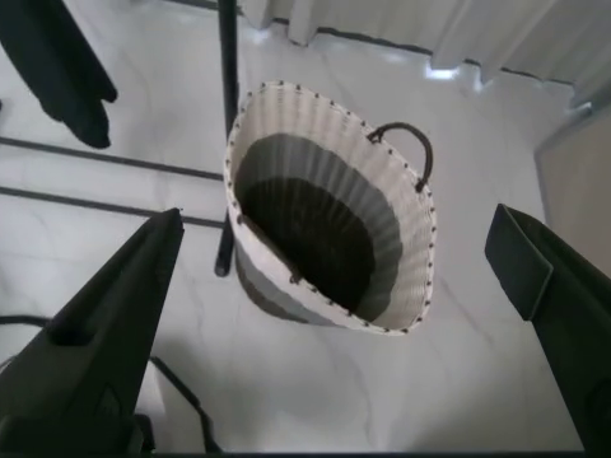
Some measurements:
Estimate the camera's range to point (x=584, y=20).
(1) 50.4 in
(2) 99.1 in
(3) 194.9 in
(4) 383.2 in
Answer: 1
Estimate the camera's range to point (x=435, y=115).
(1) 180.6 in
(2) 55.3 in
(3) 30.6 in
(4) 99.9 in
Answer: 2
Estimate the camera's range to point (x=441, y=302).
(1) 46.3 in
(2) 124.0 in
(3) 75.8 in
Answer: 1
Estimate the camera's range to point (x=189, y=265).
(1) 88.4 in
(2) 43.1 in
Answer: 2
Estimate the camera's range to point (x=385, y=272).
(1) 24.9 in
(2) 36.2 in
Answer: 2
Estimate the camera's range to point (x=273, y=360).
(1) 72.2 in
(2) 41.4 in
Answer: 2
